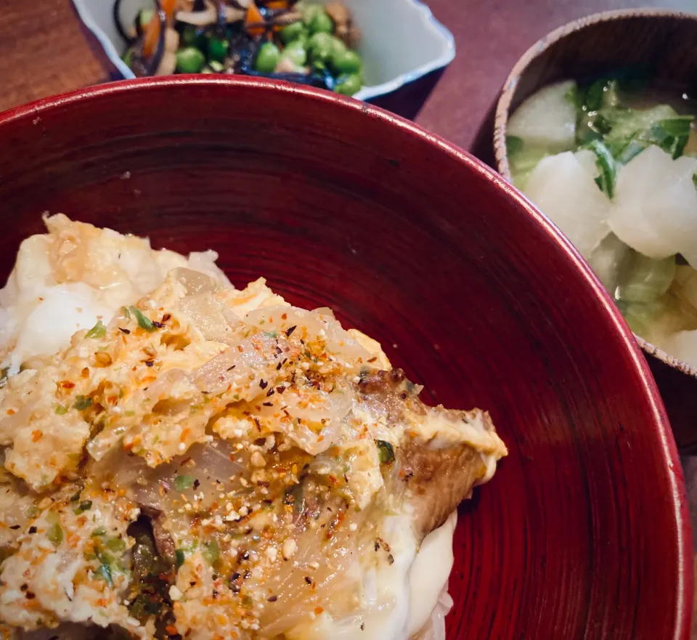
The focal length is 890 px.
**Could you estimate how far the daikon radish chunk at <571, 197> is from the camera?
a: 470mm
b: 243mm
c: 126mm
d: 906mm**
b: 243mm

